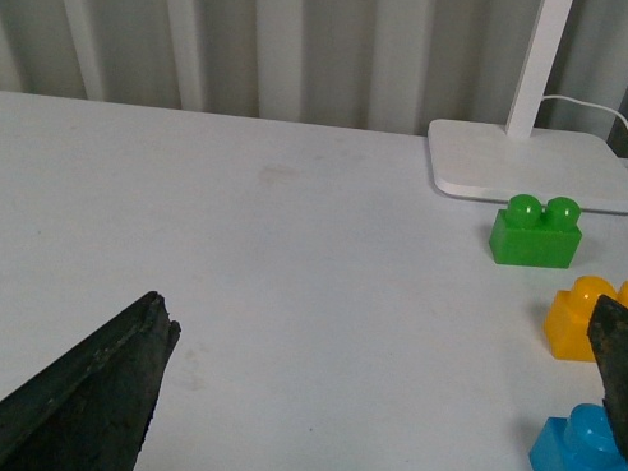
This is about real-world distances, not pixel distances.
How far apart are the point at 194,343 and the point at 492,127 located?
1.511 ft

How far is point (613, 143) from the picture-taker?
649 mm

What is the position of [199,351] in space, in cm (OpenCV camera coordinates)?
(-7.7, 7.8, 34.7)

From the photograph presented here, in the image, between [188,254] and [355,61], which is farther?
[355,61]

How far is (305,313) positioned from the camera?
380 millimetres

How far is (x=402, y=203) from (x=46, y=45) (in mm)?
564

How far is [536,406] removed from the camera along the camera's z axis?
1.045 ft

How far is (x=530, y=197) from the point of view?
41.8 cm

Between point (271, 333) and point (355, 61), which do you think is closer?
point (271, 333)

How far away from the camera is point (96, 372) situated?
75mm

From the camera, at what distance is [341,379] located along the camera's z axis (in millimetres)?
332

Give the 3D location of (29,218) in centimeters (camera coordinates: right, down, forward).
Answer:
(-25.7, -1.5, 46.5)

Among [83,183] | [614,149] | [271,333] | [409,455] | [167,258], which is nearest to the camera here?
[409,455]

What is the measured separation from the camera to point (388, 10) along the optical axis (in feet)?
1.95

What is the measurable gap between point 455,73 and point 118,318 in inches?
25.27

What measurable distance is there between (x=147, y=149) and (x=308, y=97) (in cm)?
22.8

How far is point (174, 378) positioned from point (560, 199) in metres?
0.33

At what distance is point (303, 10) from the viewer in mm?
613

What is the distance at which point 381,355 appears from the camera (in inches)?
13.75

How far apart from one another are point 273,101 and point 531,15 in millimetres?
337

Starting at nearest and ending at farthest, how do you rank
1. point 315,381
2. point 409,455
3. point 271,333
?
point 409,455
point 315,381
point 271,333

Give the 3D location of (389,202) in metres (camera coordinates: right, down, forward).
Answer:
(0.076, -0.034, 0.510)

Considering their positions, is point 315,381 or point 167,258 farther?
point 167,258
